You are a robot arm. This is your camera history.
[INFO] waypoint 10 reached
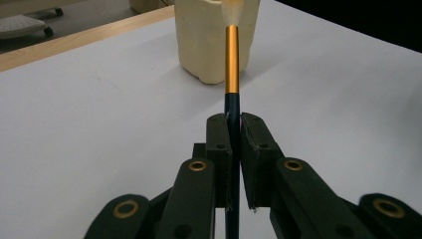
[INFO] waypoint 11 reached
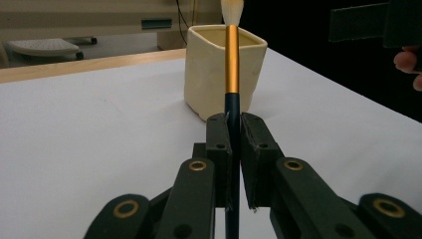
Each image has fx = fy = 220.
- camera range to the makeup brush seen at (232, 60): 9.4 cm
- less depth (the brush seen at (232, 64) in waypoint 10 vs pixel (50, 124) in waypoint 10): The brush seen at (232, 64) in waypoint 10
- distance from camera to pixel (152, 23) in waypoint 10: 44.5 cm
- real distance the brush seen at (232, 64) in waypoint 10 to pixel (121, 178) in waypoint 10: 16.0 cm
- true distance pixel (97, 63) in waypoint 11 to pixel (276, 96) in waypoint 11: 35.4 cm
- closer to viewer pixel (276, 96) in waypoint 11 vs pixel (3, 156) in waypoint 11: Pixel (3, 156) in waypoint 11
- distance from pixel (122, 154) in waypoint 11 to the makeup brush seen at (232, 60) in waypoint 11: 18.8 cm
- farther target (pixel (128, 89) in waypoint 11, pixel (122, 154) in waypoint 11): Pixel (128, 89) in waypoint 11
